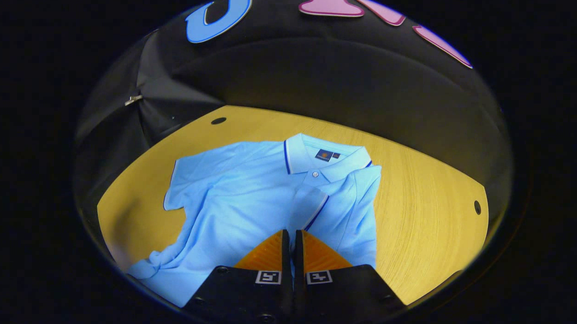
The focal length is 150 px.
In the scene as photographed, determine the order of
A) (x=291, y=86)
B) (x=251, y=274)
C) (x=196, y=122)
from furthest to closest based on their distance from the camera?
1. (x=196, y=122)
2. (x=291, y=86)
3. (x=251, y=274)

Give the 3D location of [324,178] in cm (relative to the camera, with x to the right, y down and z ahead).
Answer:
(5.7, 3.0, 23.3)

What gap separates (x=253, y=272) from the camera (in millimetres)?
62

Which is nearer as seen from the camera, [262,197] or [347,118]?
[262,197]

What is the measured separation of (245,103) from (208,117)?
5.65 inches

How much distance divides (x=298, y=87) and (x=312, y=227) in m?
0.347

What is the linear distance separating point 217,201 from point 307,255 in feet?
0.522

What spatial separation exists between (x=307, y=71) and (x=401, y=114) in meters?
0.236

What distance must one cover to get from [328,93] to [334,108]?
5.1cm

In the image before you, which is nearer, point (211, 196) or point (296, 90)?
point (211, 196)

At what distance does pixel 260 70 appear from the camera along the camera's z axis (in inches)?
12.28

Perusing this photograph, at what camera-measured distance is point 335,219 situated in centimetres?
16.7

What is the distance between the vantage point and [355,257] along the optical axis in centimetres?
12.0

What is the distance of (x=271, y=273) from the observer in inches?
2.44

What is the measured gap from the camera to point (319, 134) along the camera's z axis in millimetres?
341

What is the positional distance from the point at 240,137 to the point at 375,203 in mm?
314

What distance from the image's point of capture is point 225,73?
352 mm

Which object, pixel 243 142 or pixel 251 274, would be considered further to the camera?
pixel 243 142

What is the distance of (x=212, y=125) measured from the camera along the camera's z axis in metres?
0.393

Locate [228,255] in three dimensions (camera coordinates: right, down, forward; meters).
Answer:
(-0.071, 0.123, 0.130)

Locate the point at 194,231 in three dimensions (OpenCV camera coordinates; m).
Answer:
(-0.125, 0.102, 0.148)

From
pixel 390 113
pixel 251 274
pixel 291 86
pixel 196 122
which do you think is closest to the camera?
pixel 251 274

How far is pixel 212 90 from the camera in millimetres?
458
